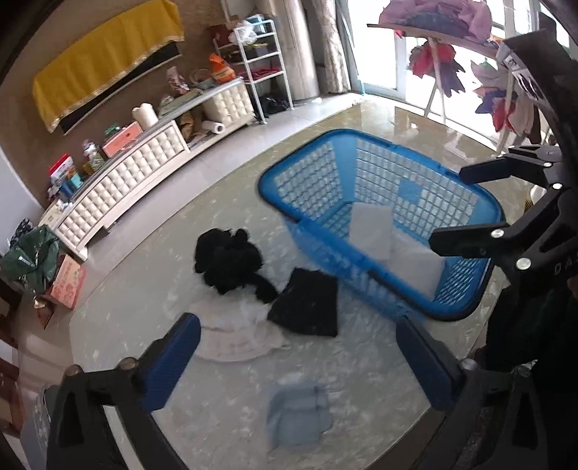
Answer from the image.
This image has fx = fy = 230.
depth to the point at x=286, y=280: 34.0 cm
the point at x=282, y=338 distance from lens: 27.3 cm
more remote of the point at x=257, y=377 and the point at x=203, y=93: the point at x=203, y=93
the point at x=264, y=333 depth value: 27.7 cm
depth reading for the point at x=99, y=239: 126.1 cm
